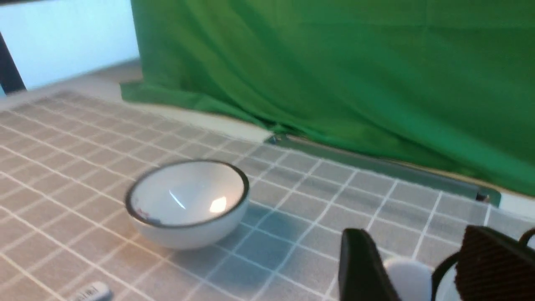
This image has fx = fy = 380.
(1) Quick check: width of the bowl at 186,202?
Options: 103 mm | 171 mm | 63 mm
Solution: 103 mm
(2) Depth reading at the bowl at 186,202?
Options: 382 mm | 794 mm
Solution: 382 mm
